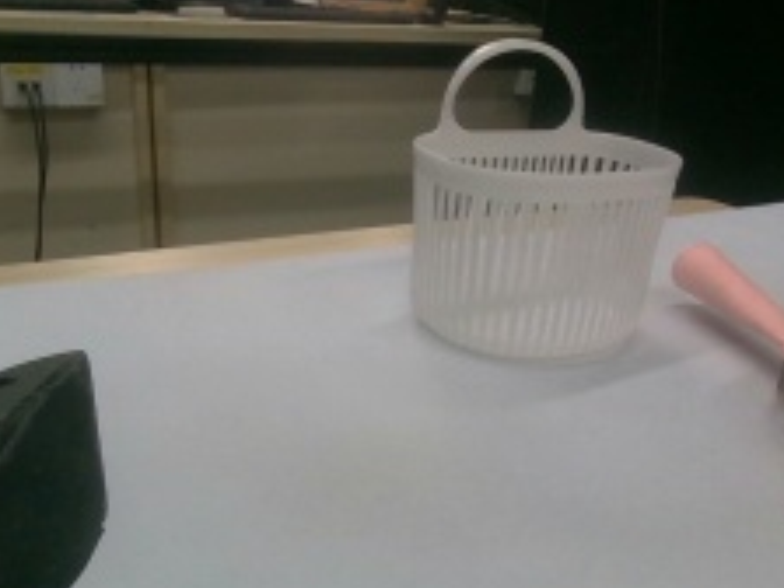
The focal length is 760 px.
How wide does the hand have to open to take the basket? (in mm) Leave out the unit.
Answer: 120
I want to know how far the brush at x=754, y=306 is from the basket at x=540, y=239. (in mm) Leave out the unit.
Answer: 136
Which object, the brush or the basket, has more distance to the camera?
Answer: brush
